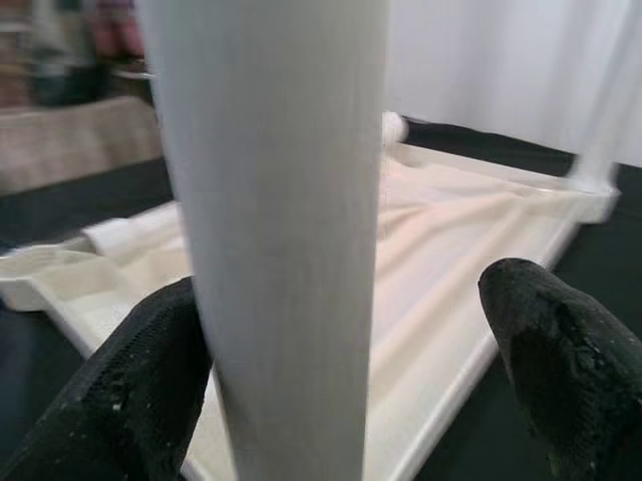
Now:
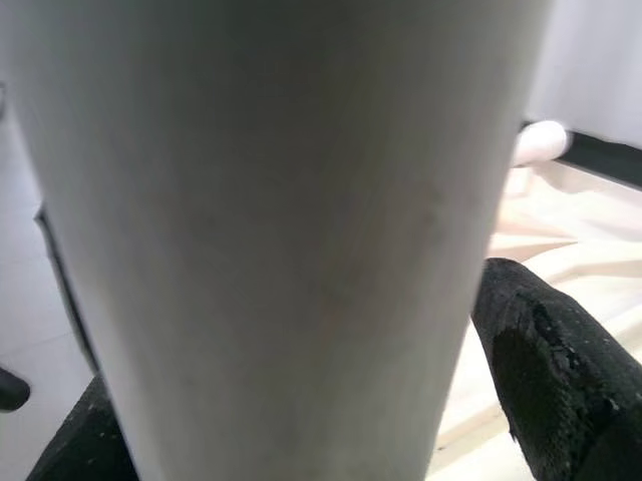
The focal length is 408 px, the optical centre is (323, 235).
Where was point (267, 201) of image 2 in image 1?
out of view
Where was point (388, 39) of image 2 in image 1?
out of view
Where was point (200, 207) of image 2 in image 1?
out of view
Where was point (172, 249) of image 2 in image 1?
out of view
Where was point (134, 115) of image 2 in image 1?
out of view
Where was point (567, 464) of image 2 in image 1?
on the gripper
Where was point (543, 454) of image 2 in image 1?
on the gripper
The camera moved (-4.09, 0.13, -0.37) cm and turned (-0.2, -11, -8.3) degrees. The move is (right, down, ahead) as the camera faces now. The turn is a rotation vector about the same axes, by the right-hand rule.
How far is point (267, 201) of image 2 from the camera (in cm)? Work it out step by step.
In image 1: out of view, so can't triangulate
Estimated depth ≈ 5.5 cm
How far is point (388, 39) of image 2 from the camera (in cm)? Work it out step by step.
In image 1: out of view, so can't triangulate
Estimated depth ≈ 5.3 cm
